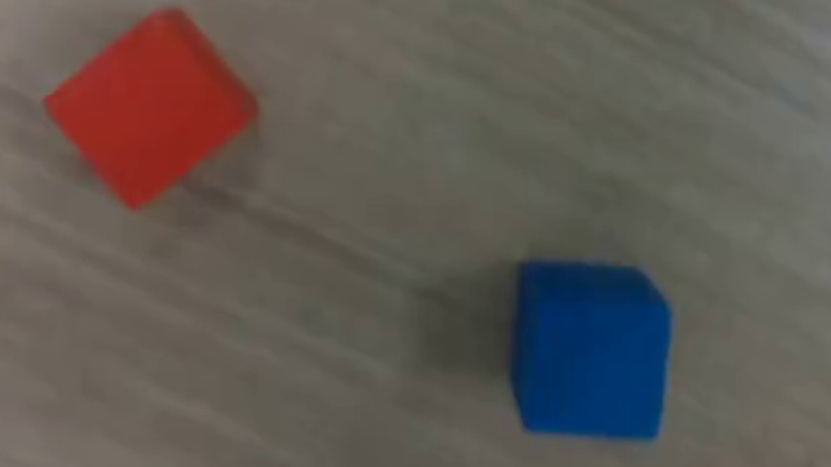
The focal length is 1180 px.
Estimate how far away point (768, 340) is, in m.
0.243
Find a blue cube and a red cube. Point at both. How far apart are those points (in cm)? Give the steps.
Blue cube: at (593, 334), depth ~ 21.2 cm
Red cube: at (157, 101), depth ~ 20.4 cm
Offset across the image ~ 8.7 cm
Depth offset = 21.2 - 20.4 = 0.8 cm
Total distance = sqrt(offset across the image**2 + depth offset**2) = sqrt(8.7**2 + 0.8**2) = 8.7 cm
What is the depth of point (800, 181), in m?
0.239
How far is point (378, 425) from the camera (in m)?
0.241
